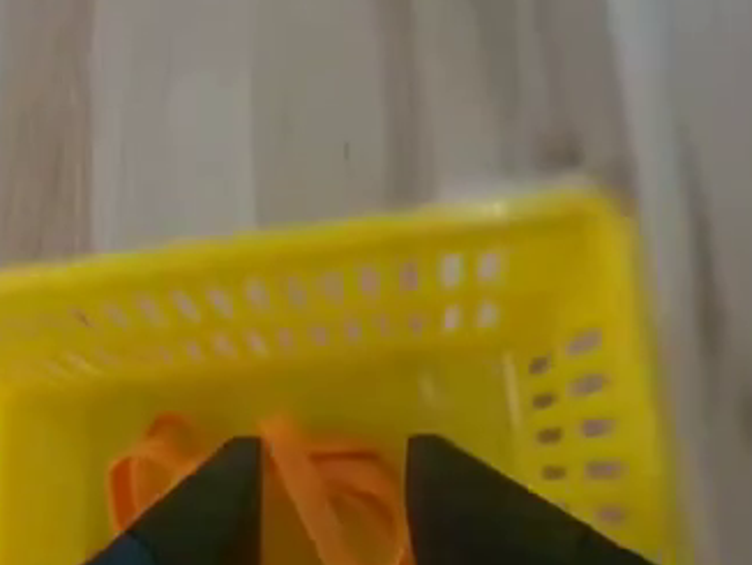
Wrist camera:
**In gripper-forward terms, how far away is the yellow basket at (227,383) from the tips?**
0.065m

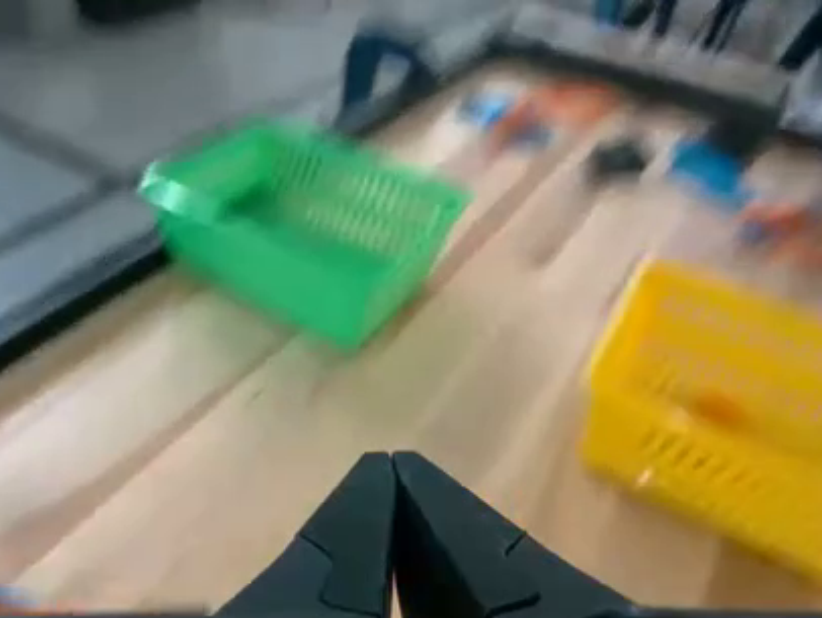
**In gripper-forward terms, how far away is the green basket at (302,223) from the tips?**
0.342m

